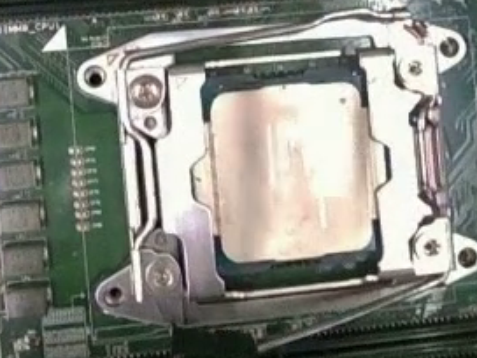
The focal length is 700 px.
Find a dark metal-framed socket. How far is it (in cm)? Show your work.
Pixel: (137, 192)
Opposite edges: (124, 181), (439, 155)
Size in pixels = √((439 - 124)² + (181 - 155)²) = 316 px
Real size ≈ 8.2 cm
Distance = focal length × real size / size in pixels = 700 × 8.2 / 316 = 18.2 cm
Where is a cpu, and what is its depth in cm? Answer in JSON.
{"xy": [293, 176], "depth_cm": 17.6}
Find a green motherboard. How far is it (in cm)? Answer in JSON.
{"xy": [32, 139], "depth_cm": 17.5}
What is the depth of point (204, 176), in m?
0.176
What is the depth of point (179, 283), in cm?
17.7
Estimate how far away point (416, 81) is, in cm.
18.1
